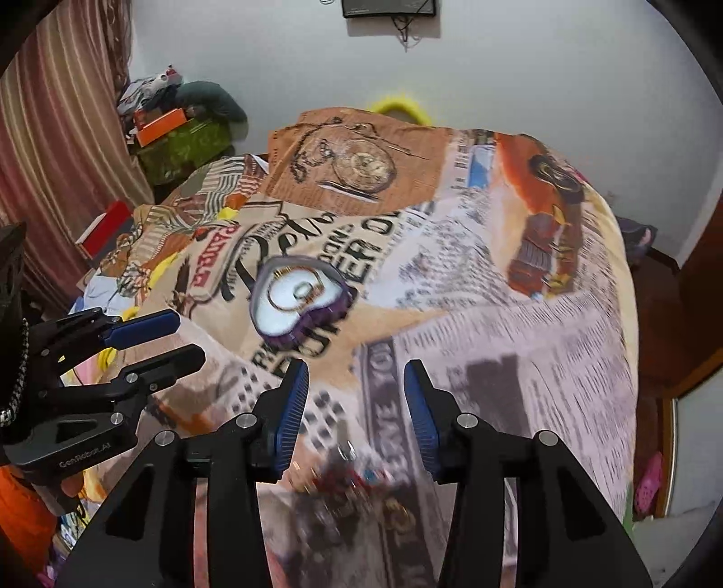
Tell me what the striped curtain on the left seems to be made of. The striped curtain seems to be made of fabric.
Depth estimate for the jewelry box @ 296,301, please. Approximately 27.8 centimeters
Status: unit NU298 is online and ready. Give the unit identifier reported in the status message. NU298
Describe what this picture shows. A black gripper is over a bed covered with a printed sheet, with a purple heart-shaped box holding jewelry and a small pile of trinkets on it, and a second gripper reaches in from the left.
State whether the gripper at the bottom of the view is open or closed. The gripper is open.
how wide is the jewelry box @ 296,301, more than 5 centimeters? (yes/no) Yes
